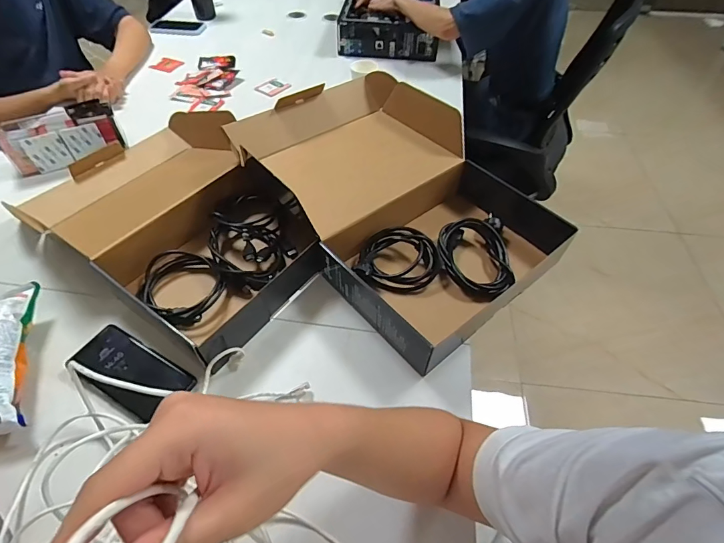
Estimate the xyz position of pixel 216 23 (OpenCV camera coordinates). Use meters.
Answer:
(-0.479, -0.815, 1.316)

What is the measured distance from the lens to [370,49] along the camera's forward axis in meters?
1.159

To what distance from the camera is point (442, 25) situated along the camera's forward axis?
1.044m

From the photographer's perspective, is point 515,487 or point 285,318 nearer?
point 515,487

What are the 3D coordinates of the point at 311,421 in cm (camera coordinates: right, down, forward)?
(-2.9, 8.7, 23.3)

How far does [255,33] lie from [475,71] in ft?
5.232

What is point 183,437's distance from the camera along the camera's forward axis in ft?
0.609

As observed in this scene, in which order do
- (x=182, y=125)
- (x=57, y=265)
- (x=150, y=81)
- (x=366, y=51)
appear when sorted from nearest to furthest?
1. (x=57, y=265)
2. (x=182, y=125)
3. (x=150, y=81)
4. (x=366, y=51)

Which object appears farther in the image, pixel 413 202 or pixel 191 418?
pixel 413 202

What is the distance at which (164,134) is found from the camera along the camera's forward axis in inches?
34.63

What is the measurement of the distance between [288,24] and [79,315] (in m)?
1.146

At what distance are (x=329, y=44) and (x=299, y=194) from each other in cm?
74.9

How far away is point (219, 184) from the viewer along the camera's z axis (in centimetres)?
69.5

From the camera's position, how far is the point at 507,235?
716 mm

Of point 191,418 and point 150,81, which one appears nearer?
point 191,418

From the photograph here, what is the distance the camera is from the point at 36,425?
0.500m

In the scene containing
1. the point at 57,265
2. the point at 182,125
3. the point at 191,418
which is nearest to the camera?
the point at 191,418

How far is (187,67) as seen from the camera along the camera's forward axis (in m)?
1.107

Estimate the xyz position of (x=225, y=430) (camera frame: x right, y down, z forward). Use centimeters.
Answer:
(-6.7, 7.9, 19.8)

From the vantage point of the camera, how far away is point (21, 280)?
2.105ft

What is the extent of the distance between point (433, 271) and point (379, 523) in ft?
1.152

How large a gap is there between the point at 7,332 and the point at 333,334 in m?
0.423

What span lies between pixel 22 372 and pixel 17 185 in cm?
46.9
